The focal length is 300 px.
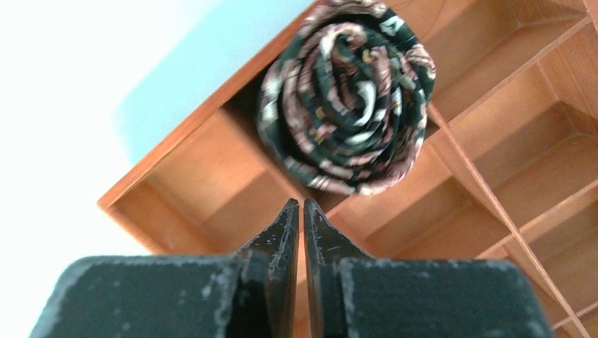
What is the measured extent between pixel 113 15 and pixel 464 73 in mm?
220

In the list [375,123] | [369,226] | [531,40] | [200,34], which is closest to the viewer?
[375,123]

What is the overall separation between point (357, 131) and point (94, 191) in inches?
7.77

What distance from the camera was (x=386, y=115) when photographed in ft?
0.409

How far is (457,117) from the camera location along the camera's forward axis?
0.523 feet

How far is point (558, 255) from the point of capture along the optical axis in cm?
23.5

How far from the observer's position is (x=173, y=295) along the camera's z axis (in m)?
0.034

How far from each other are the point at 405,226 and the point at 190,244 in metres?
0.154

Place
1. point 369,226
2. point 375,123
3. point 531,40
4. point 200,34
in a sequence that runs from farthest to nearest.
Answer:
1. point 369,226
2. point 200,34
3. point 531,40
4. point 375,123

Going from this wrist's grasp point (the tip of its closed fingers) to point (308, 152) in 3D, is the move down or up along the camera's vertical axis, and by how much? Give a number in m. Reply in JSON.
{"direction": "up", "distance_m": 0.025}

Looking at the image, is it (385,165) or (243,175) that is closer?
(385,165)

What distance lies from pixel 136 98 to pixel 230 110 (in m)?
0.081

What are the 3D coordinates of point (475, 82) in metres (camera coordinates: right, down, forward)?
(0.099, -0.050, 0.172)

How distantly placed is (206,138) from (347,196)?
10.2 cm

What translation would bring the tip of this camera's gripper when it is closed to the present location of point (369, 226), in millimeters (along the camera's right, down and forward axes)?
(51, 25, 77)

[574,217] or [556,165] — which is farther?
[574,217]

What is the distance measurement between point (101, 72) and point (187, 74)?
0.177ft

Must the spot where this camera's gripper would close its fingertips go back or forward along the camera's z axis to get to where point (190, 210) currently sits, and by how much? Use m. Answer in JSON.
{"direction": "forward", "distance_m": 0.067}

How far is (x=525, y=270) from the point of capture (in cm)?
3.3

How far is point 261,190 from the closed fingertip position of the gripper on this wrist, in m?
0.072

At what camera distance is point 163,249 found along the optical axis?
7.09 inches

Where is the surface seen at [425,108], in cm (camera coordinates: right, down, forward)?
(5.3, -2.6, 13.0)

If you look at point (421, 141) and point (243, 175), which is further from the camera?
point (243, 175)

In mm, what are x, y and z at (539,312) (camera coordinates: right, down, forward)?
(24, 15, 30)

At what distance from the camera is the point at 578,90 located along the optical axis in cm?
18.1

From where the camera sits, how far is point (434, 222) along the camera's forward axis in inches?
8.88

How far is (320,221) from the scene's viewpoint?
10.9 centimetres
